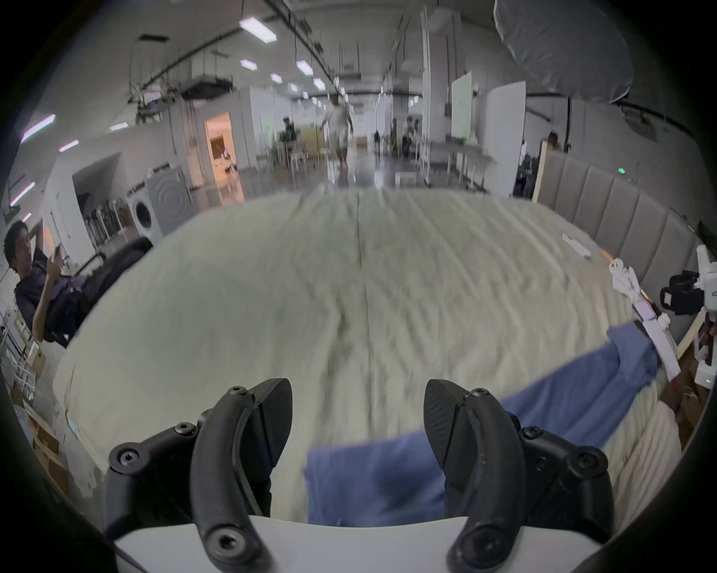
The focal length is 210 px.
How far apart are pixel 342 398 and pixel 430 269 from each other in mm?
291

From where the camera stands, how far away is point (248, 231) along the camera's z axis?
596 millimetres

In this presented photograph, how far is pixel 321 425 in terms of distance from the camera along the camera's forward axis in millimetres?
190

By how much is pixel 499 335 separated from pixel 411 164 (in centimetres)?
580.1

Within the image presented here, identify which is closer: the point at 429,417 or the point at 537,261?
the point at 429,417

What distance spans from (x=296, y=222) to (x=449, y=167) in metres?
4.705

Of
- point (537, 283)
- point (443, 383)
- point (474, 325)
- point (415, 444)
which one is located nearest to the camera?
point (443, 383)

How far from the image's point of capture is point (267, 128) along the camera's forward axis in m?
5.211

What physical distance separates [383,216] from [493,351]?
0.498 metres

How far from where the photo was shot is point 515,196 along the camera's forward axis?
7.073 ft

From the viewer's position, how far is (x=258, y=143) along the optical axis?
512.4cm

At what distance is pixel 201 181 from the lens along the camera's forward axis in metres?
5.273

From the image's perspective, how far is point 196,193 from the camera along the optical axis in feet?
15.054

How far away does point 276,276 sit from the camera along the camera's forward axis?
15.62 inches

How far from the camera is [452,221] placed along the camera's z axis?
60.2 cm

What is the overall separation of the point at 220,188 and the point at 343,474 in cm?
632.6

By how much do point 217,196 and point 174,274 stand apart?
489.0 cm

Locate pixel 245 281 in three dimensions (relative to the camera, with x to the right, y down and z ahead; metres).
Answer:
(-0.226, -0.012, 0.388)

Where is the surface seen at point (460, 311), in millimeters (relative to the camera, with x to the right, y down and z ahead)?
(161, 38, 311)

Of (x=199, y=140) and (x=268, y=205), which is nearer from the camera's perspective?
(x=268, y=205)

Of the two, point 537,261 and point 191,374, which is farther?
point 537,261

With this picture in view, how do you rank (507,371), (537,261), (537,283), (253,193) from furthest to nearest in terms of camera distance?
(253,193) → (537,261) → (537,283) → (507,371)

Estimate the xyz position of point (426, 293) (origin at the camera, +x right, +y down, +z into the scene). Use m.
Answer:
(0.114, 0.010, 0.346)
